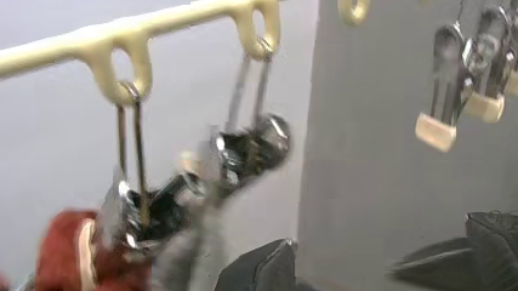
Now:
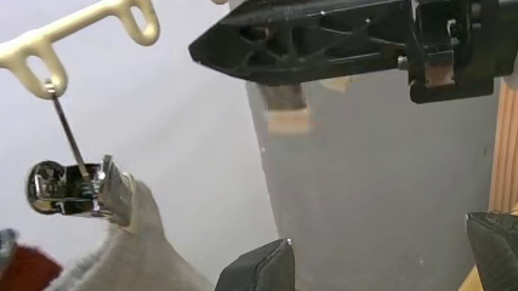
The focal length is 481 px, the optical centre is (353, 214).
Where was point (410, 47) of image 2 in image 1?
moved
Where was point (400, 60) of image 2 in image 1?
moved
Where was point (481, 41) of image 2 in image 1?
moved
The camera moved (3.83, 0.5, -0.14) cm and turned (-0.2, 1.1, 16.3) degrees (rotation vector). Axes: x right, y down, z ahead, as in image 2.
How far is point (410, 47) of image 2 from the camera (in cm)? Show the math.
In image 1: it moved, so can't triangulate
Depth ≈ 14.8 cm
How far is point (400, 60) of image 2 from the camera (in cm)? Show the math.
In image 1: it moved, so can't triangulate
Depth ≈ 15.2 cm
